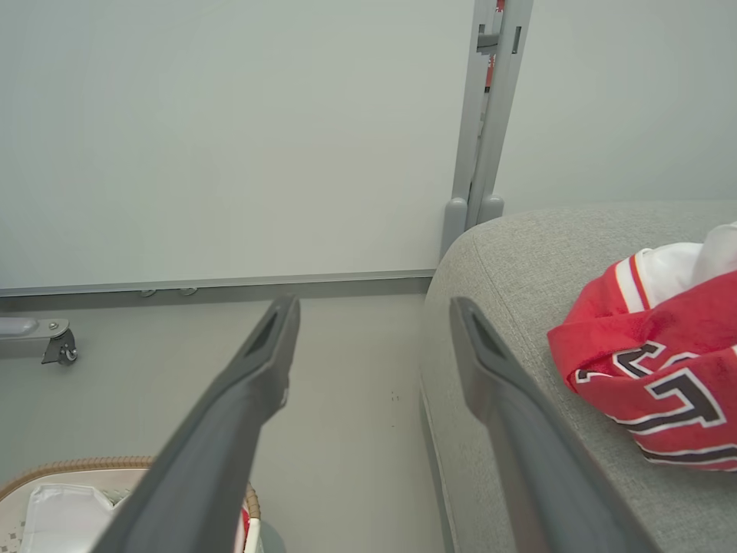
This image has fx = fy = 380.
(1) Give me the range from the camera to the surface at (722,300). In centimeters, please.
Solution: 16.9 cm
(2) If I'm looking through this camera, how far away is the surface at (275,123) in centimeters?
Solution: 58.4 cm
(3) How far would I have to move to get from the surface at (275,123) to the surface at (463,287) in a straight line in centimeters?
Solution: 40.4 cm
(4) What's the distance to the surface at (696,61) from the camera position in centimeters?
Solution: 56.5 cm
